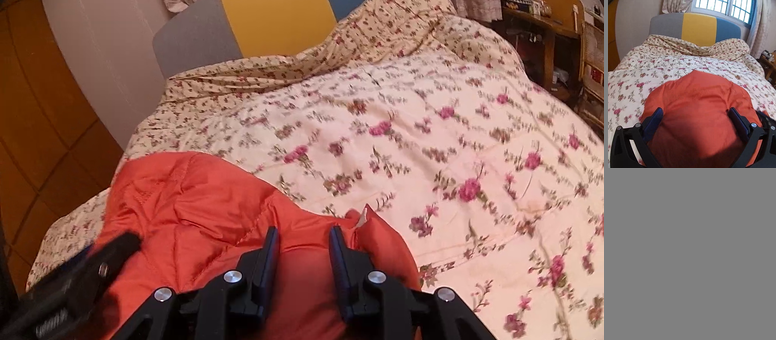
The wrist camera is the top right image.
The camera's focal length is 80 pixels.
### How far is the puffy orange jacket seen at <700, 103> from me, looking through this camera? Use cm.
10.7 cm.

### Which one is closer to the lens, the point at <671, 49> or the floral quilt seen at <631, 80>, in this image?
The floral quilt seen at <631, 80>.

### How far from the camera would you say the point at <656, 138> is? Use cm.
7.2 cm.

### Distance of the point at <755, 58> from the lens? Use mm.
986 mm.

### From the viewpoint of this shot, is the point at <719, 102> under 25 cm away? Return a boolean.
True

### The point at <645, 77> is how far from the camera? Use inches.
10.3 in.

